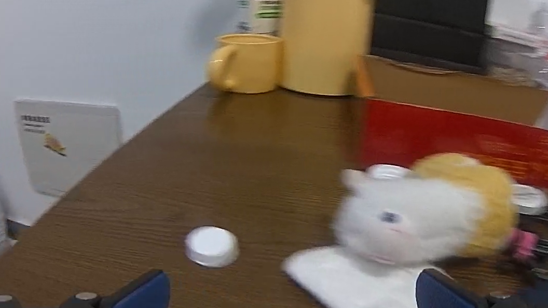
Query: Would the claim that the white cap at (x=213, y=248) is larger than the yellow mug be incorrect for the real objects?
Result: Yes
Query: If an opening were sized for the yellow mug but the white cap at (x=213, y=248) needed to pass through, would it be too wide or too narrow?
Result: Too wide
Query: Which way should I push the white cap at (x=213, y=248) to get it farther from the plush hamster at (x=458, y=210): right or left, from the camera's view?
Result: Left
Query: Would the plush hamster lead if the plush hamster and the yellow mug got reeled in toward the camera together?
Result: Yes
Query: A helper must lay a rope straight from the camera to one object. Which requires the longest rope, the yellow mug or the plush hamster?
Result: The yellow mug
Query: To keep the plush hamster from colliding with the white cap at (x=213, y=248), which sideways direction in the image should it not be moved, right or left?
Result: Left
